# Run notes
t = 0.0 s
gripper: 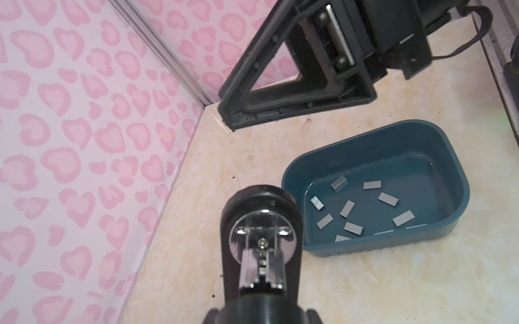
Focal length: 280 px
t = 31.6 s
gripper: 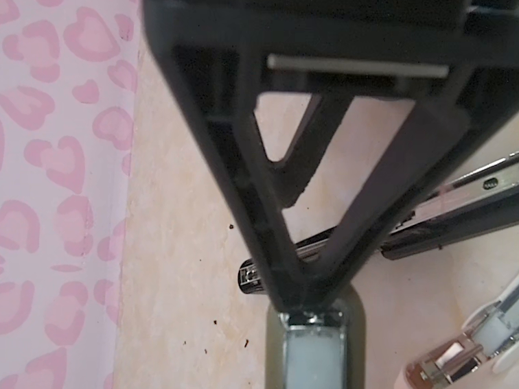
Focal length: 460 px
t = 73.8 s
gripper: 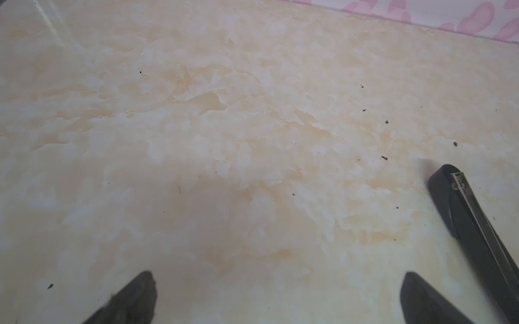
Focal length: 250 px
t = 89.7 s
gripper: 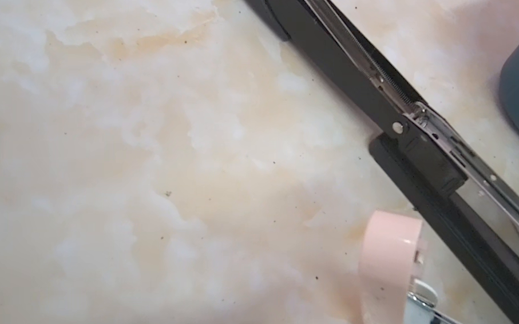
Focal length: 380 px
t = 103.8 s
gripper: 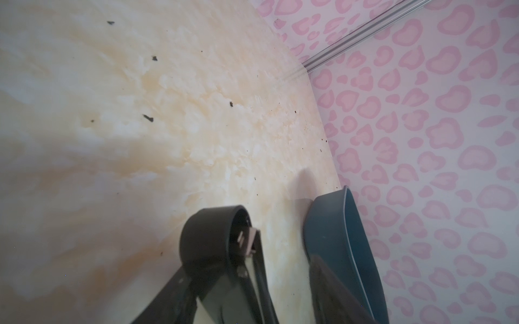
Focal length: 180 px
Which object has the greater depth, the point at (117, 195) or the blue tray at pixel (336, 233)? the blue tray at pixel (336, 233)
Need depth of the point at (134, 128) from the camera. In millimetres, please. 118 mm
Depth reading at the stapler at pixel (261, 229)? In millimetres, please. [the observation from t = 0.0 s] 109 mm
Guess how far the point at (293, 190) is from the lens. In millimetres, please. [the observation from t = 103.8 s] 298 mm
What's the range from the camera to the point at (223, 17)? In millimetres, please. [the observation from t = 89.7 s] 228 mm
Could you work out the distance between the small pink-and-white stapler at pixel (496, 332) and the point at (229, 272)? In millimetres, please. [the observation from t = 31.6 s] 271 mm
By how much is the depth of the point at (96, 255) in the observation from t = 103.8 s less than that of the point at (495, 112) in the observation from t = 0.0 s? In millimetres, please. 324 mm
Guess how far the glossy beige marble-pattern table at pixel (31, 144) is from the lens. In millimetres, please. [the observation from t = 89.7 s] 173 mm
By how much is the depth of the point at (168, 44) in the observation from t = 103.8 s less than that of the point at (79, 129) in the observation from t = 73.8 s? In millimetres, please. 94 mm
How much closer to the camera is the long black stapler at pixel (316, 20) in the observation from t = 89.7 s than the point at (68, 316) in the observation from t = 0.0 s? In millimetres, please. 333 mm
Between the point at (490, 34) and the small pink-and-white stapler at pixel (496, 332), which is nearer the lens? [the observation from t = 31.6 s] the point at (490, 34)
